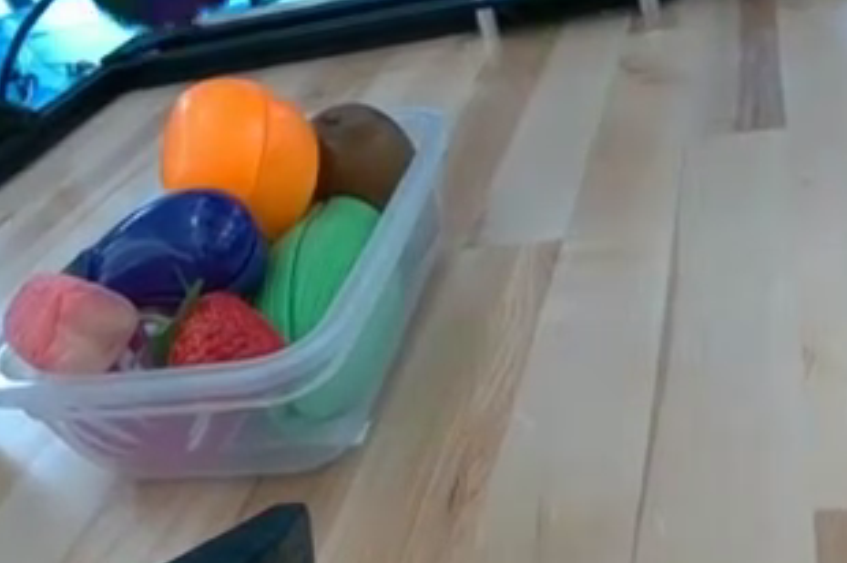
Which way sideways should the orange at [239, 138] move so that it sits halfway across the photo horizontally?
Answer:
right
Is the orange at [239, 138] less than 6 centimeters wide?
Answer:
yes
